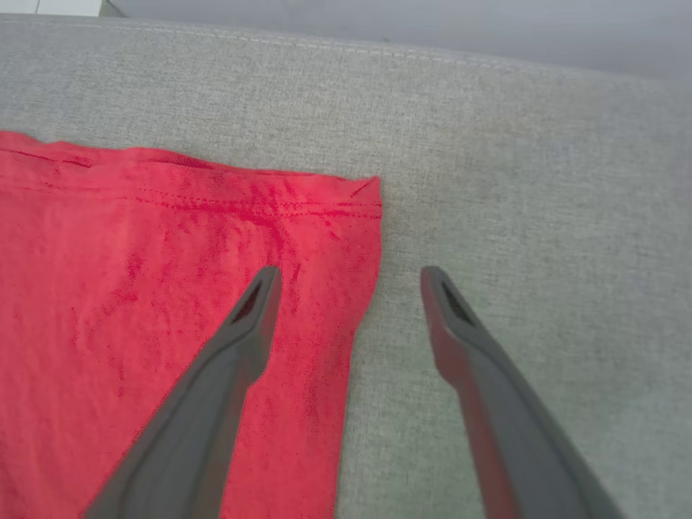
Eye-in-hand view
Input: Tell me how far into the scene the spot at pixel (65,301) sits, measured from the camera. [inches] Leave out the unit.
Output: 6.1
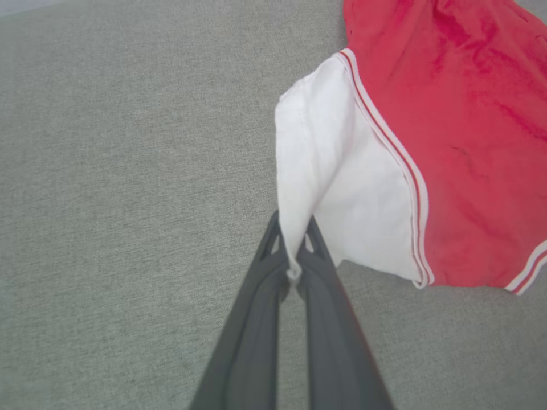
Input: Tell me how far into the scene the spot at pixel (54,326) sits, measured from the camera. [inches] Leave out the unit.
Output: 7.2
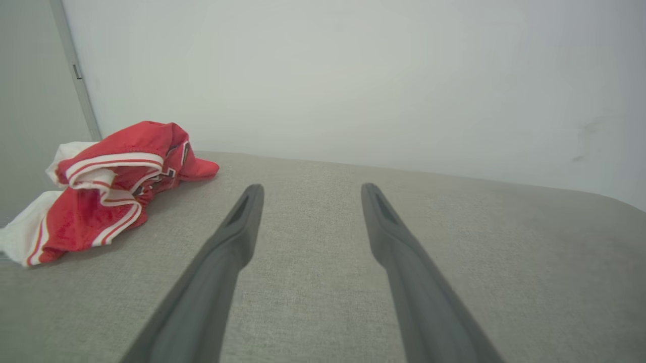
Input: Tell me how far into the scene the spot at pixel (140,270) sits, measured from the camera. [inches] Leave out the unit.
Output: 9.0
